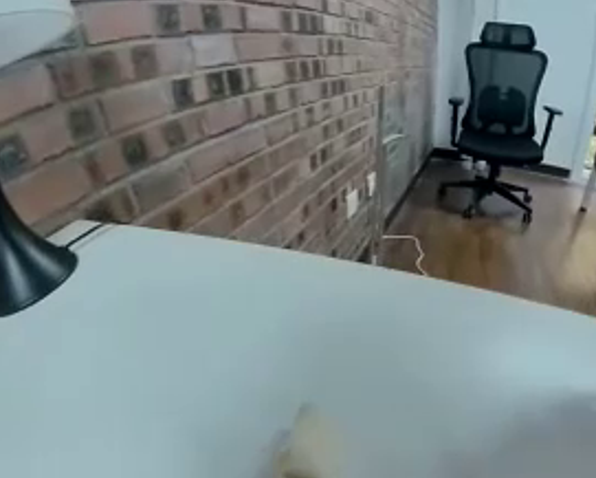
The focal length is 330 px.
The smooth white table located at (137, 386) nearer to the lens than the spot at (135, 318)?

Yes.

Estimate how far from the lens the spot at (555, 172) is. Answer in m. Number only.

2.503

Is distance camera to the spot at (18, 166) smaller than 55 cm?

Yes.

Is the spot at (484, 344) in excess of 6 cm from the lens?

Yes.

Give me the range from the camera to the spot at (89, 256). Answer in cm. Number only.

29.5

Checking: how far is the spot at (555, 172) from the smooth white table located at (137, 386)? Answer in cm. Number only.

335.3

